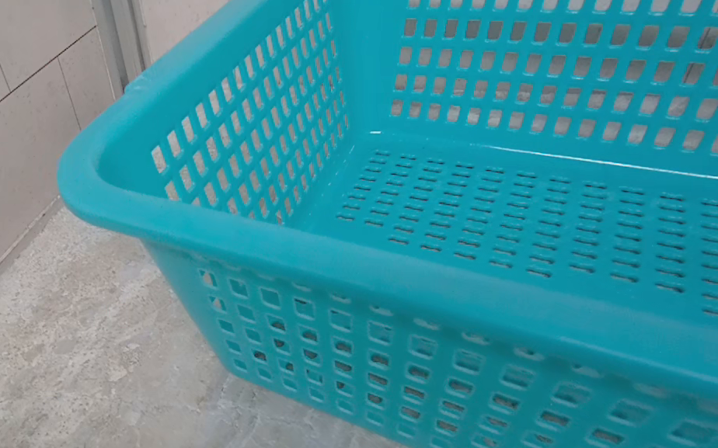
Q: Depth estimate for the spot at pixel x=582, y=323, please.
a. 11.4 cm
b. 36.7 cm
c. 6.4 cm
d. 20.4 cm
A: a
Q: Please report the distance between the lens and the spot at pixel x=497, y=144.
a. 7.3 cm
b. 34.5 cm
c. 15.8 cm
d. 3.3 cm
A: b
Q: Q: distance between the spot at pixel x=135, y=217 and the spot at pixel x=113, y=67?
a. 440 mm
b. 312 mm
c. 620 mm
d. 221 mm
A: b
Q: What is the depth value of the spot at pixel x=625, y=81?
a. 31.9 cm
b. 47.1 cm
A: a
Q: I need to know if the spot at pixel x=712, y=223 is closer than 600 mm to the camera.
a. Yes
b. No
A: a
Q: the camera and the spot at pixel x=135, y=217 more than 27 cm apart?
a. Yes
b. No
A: b
